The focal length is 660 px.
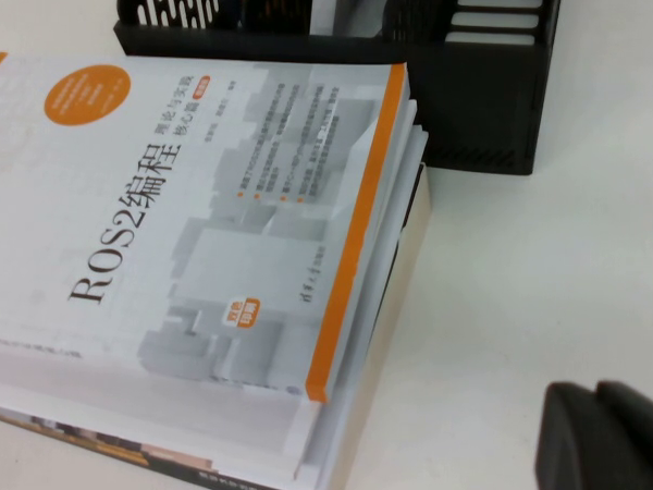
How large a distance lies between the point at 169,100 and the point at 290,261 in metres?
0.14

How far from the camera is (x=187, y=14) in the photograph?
18.39 inches

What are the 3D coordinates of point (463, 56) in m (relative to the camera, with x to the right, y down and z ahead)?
(0.071, -0.098, 0.345)

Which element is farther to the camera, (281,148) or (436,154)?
(436,154)

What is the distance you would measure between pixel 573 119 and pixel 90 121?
0.969 feet

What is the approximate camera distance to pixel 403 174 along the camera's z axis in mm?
357

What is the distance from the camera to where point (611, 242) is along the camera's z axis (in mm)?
367

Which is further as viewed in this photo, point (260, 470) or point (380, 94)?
point (380, 94)

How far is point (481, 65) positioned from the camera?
0.35 m

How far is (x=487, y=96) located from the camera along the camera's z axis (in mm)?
361

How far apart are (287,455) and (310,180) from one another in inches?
5.24

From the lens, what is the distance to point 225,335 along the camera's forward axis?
28.3cm

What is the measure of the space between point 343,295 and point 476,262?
0.384 feet

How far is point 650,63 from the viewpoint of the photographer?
1.458 ft

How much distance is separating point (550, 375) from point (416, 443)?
0.246 feet

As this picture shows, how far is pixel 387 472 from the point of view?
1.027 feet

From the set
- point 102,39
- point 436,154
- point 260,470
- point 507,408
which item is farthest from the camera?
point 102,39

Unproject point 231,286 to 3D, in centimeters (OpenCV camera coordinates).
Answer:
(-4.3, 1.9, 29.7)

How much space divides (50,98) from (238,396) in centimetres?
23.1

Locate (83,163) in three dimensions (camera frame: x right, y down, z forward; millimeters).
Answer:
(-131, -44, 359)

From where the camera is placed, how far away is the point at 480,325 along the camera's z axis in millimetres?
350

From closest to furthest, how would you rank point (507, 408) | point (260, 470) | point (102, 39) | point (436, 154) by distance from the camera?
point (260, 470)
point (507, 408)
point (436, 154)
point (102, 39)
